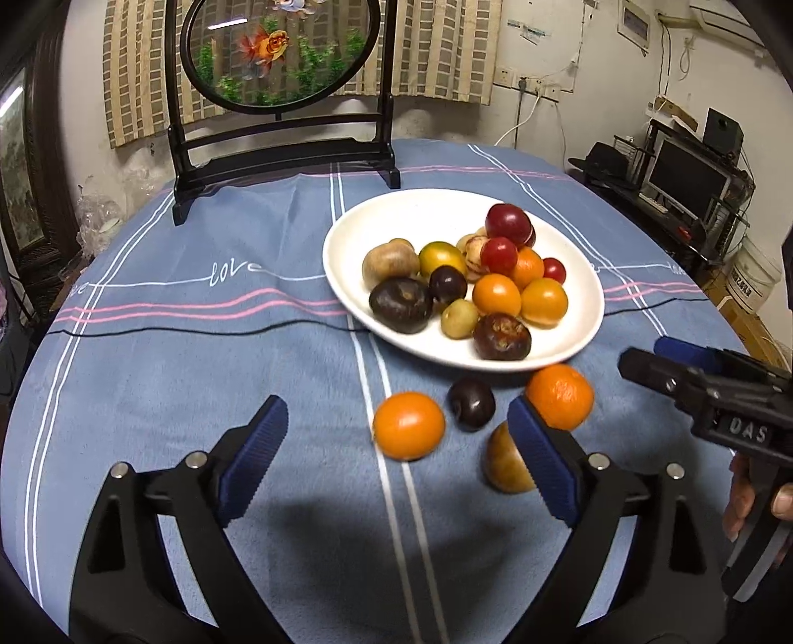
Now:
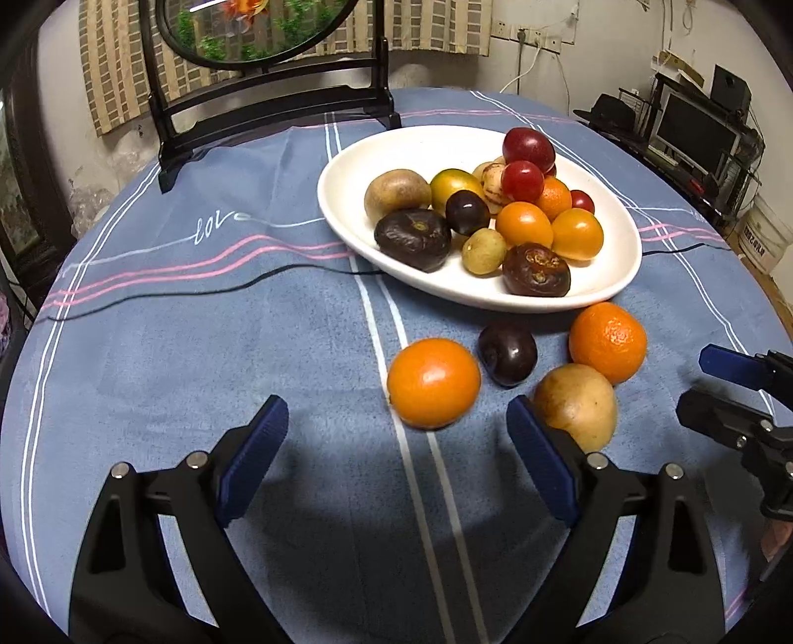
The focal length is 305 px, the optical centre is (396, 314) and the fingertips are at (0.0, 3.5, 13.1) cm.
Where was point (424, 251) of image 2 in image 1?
[409, 318]
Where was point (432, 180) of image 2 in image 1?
[421, 251]
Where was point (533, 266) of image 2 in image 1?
[498, 334]
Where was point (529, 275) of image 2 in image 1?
[493, 342]
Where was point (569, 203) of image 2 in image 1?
[540, 272]
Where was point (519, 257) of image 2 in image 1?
[486, 327]
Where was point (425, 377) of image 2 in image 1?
[401, 420]
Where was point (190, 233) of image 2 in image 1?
[204, 274]
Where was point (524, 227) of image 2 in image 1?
[495, 298]
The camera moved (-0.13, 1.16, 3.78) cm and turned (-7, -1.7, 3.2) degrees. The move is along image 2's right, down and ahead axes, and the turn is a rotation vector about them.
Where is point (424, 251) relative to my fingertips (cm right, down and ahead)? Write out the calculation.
Match in image 1: (409, 318)
Lens distortion: small
Without the rotation = (409, 318) rotated by (7, 1.7, -3.2) degrees = (417, 280)
Parallax in y = 280 - 251 = 29 px
Pixels from centre = 280 - 314 = -34 px
Depth = (focal length × move down - pixels from centre × move ahead) / parallax = (305 × 1.16 - (-34) × 3.78) / 29 = (353.8 - (-128.52)) / 29 = 482.32 / 29 = 16.6 cm
Right of the camera = (x - centre x) × depth / focal length = (424 - 396) × 16.6 / 305 = 1.5 cm
Down from the camera = (y - centre y) × depth / focal length = (251 - 314) × 16.6 / 305 = -3.4 cm
Offset = (right, down, depth) - fingertips = (1.5, -3.4, 16.6) - (0.0, 3.5, 13.1) = (1.5, -6.9, 3.5) cm
Between the fingers? no
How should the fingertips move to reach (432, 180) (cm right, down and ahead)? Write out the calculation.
Match in image 1: (421, 251)
Lens distortion: too large to triangulate
Depth by eye ≈ 19.7 cm
Right of the camera ≈ 2.6 cm
Down from the camera ≈ -9.3 cm
Offset = (right, down, depth) - fingertips = (2.6, -9.3, 19.7) - (0.0, 3.5, 13.1) = (2.6, -12.8, 6.6) cm
Between the fingers? no
